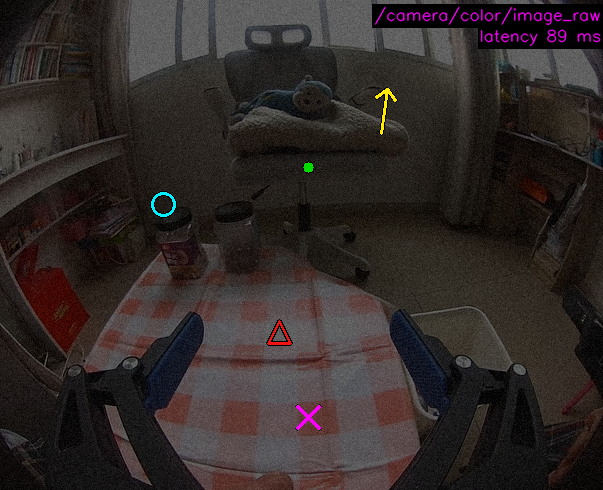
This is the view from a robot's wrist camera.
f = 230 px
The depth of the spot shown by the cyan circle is 1342 millimetres.
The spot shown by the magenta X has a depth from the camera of 263 millimetres.
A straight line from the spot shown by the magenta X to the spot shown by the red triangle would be 173 millimetres long.
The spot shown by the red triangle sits 408 millimetres from the camera.
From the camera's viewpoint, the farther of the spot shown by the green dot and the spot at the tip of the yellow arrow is the spot at the tip of the yellow arrow.
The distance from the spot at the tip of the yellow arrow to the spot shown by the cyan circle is 1597 millimetres.
